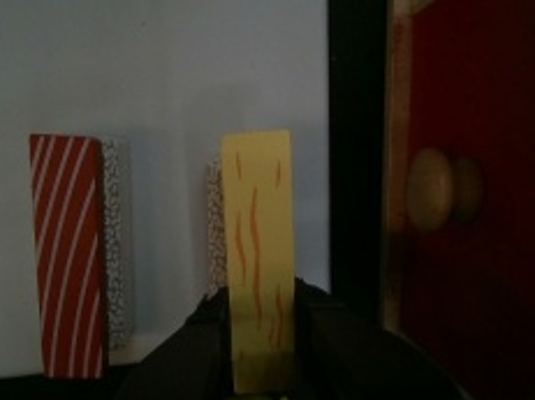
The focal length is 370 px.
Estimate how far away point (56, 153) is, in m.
0.14
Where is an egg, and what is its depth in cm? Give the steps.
Position in the image: (255, 218)
Endpoints: (227, 263), (291, 261)
Size in pixels = sqrt((291 - 227)^2 + (263 - 261)^2) = 64 px
Real size ≈ 2.4 cm
Distance from the camera = focal length * real size / size in pixels = 370 * 2.4 / 64 = 13.9 cm
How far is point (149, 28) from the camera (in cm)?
17.1
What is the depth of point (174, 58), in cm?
17.4
